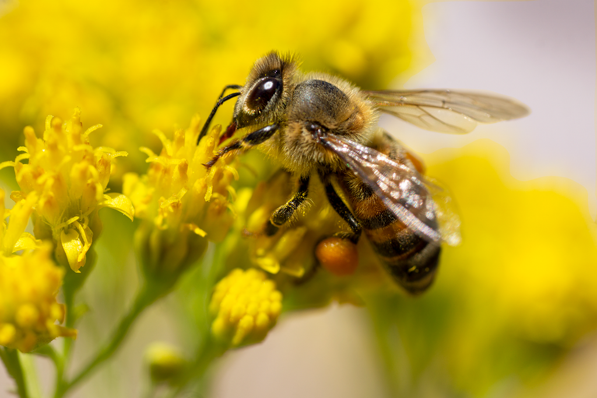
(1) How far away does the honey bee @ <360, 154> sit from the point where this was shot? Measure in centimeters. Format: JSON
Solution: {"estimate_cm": 3.8}
